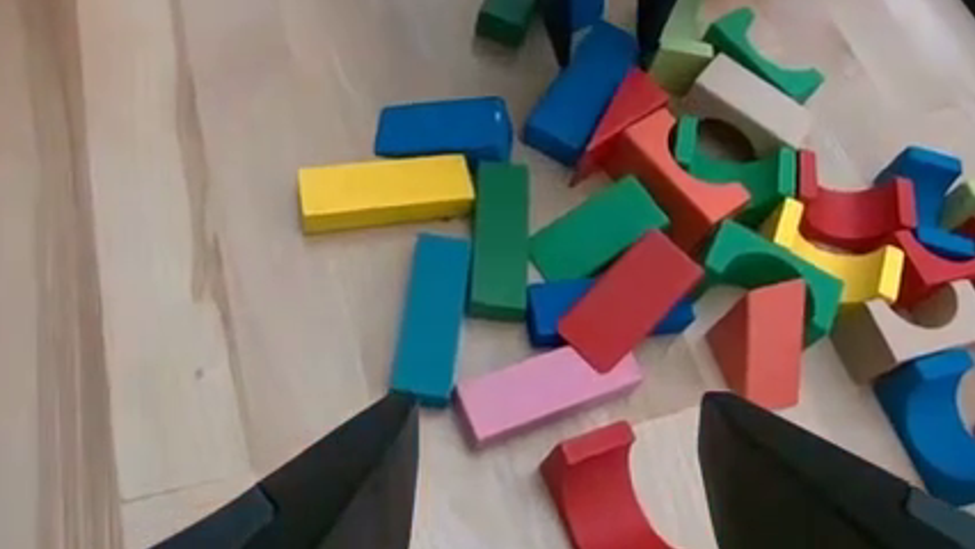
**When handing tools across in bottom-to-top image order, which of the red block at (651, 277) or the pink bar passes over last?**
The red block

**Suppose the picture is mirrored left-to-right. Is the red block at (651, 277) then to the left or right of the blue bar block at (426, 348)?**
Left

**If the blue bar block at (426, 348) were turned to face away from the red block at (651, 277), which way would it face in the image, left or right?**
Left

